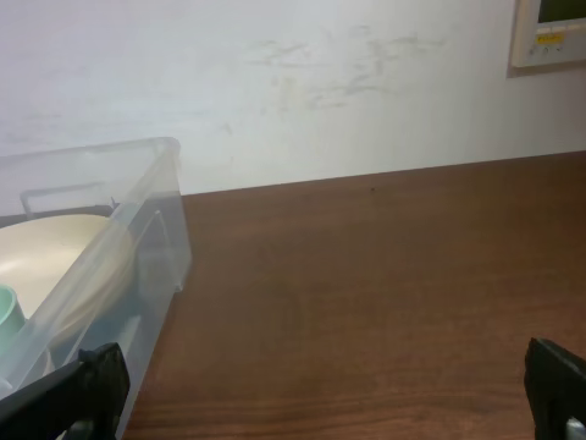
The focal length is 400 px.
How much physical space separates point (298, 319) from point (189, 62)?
380 millimetres

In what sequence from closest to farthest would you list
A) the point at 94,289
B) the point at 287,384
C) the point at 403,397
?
1. the point at 94,289
2. the point at 403,397
3. the point at 287,384

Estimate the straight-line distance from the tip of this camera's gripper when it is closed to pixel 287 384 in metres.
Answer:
0.22

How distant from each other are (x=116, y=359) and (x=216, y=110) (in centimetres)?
51.6

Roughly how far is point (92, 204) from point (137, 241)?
0.19 m

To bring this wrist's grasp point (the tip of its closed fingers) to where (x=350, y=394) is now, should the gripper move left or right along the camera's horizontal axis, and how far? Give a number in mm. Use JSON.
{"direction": "right", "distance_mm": 37}

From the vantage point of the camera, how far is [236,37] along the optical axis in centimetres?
52.4

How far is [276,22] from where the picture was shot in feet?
1.69

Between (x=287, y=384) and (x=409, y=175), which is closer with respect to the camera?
(x=287, y=384)

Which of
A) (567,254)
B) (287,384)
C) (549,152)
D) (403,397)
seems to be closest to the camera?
(403,397)

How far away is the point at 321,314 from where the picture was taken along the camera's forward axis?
362 millimetres

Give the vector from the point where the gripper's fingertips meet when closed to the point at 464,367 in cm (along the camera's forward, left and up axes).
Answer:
(19.3, -12.3, -7.6)

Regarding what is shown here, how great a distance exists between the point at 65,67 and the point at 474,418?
0.61 meters

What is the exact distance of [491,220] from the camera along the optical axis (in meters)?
0.46

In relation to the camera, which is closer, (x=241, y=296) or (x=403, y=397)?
(x=403, y=397)

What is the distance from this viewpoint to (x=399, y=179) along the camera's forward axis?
59.7cm

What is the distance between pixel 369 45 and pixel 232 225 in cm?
30.4

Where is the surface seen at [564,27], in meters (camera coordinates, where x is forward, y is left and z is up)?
(0.503, -0.363, 0.257)

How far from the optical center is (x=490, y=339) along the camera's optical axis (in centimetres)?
30.7

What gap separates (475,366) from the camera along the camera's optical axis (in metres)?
0.29

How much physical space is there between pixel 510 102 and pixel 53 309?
60.8cm

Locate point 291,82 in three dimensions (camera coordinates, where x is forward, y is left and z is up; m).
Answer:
(0.553, 0.002, 0.192)

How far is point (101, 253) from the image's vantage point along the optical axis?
0.821ft

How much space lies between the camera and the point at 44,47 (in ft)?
1.75

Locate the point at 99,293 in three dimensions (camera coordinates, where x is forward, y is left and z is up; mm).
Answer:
(246, 117, -45)

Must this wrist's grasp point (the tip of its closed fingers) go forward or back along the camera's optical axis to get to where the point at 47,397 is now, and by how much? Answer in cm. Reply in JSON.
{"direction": "back", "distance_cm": 2.0}
